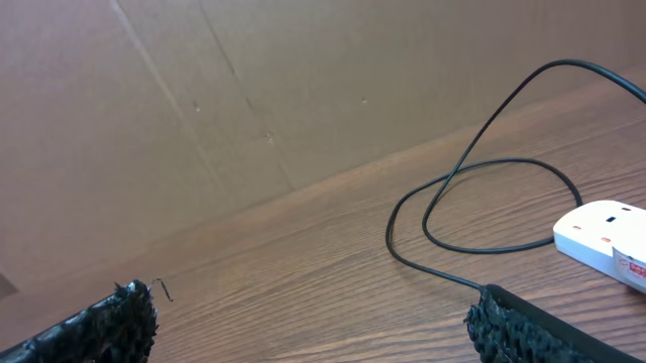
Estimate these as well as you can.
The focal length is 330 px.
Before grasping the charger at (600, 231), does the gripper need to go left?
no
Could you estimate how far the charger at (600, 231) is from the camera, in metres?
approx. 0.264 m
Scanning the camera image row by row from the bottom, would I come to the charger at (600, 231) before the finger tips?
no
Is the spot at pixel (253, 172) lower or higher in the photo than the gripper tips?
higher
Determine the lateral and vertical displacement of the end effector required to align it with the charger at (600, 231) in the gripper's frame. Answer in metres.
right: 0.227 m, down: 0.076 m
